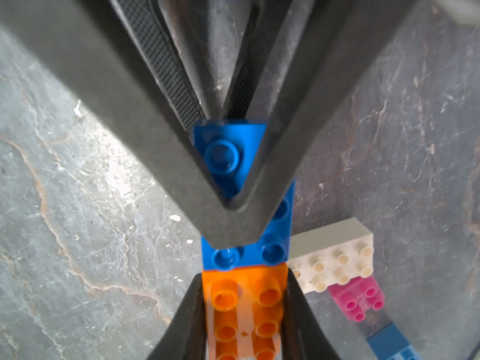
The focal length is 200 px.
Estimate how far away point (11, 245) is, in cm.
11.6
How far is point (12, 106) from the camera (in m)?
0.093
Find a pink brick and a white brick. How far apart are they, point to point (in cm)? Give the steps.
Pink brick: at (358, 298), depth ≈ 13.9 cm
White brick: at (330, 249), depth ≈ 12.5 cm
Gap in the image plane ≈ 4.4 cm
Depth gap = 13.9 - 12.5 = 1.4 cm
Total distance = √(gap in the image plane² + depth gap²) = √(4.4² + 1.4²) = 4.6 cm
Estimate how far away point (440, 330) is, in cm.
20.3
